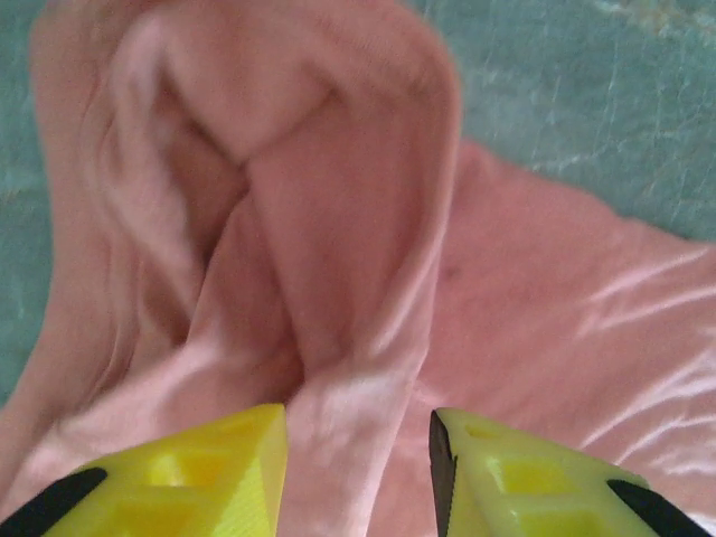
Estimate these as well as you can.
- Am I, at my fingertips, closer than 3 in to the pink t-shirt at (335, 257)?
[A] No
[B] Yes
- [B]
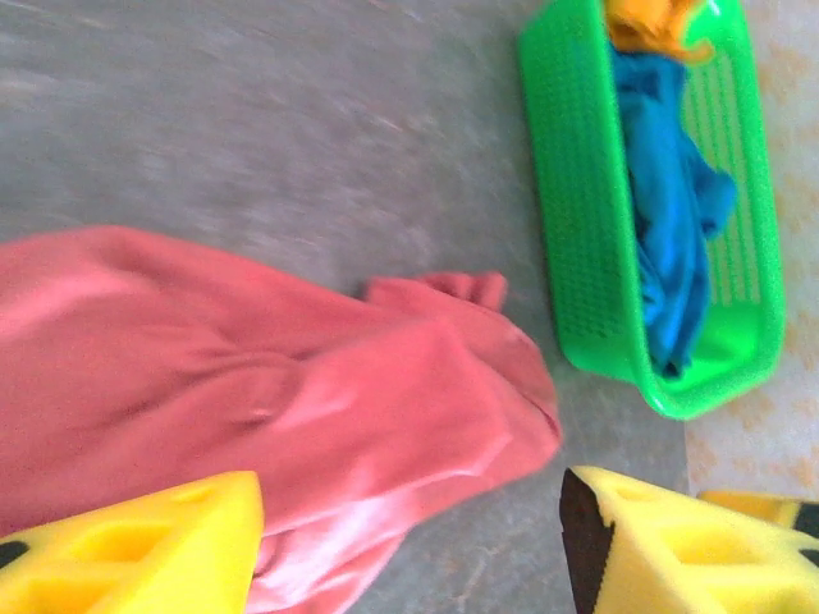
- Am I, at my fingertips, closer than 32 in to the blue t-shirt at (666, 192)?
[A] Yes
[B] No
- [A]
